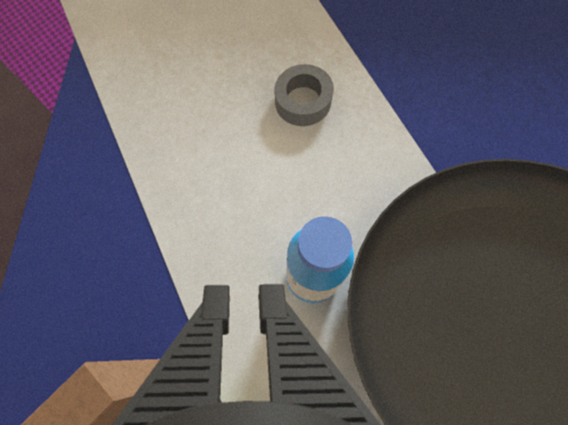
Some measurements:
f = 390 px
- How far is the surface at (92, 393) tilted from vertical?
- 90 degrees
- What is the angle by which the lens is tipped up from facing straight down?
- 20 degrees
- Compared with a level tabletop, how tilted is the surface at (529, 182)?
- 47 degrees
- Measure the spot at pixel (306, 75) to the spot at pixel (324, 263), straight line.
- 21.6 centimeters
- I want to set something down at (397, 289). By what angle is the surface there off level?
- 0 degrees
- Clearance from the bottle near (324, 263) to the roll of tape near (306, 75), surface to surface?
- 12.0 centimeters
